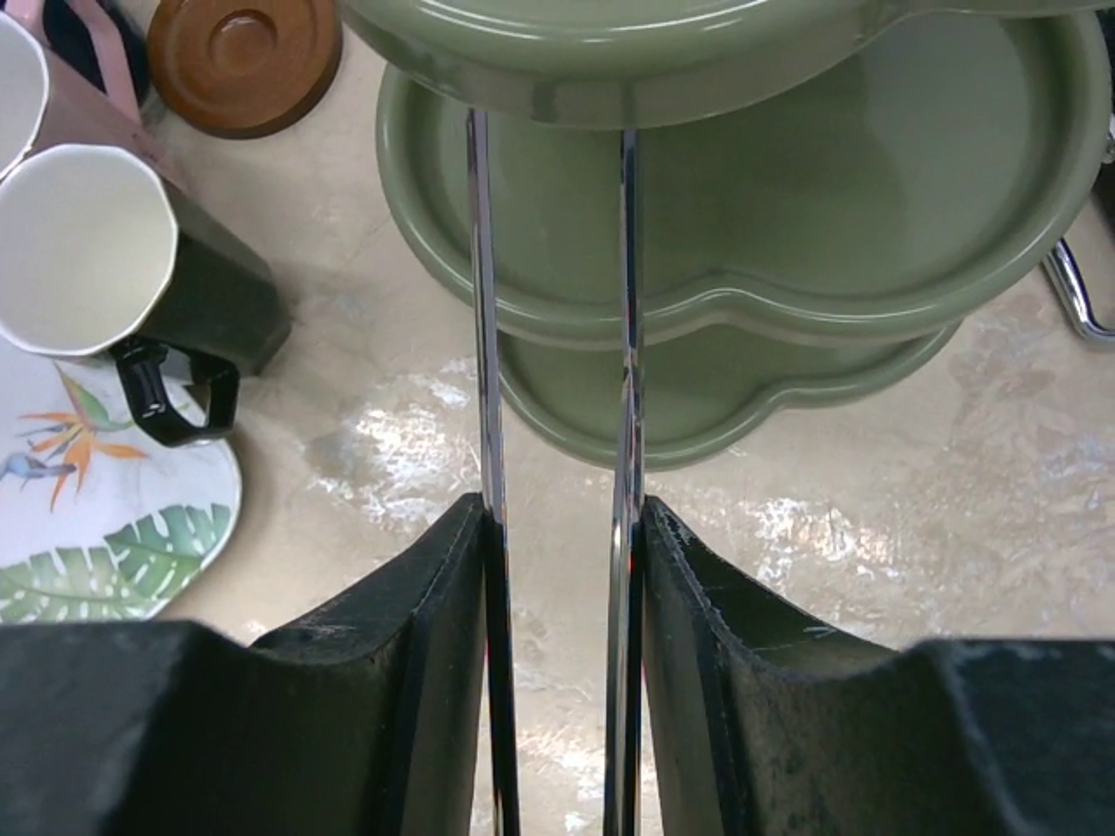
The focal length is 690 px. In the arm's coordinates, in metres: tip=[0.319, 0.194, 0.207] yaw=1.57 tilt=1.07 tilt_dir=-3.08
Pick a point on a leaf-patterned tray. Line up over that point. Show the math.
Leaf-patterned tray: at (114, 518)
Going straight down, the gripper lands at: (610, 540)
Error right in the picture: about -0.256 m
Error up in the picture: about 0.010 m
Picture right, in the arm's axes = (cos(yaw), sin(yaw)) = (cos(1.57), sin(1.57)) = (0.001, 1.000)
Picture up, in the arm's axes = (-sin(yaw), cos(yaw)) = (-1.000, 0.001)
Move = error right * picture right + error up * picture up = -0.256 * (0.001, 1.000) + 0.010 * (-1.000, 0.001) = (-0.010, -0.256) m
Target = tip + move = (0.319, 0.194) + (-0.010, -0.256) = (0.309, -0.062) m
Length of the move = sqrt((-0.010)^2 + (-0.256)^2) = 0.256 m
Lined up before moving (within 0.02 m)? 0.256 >= 0.02, so no
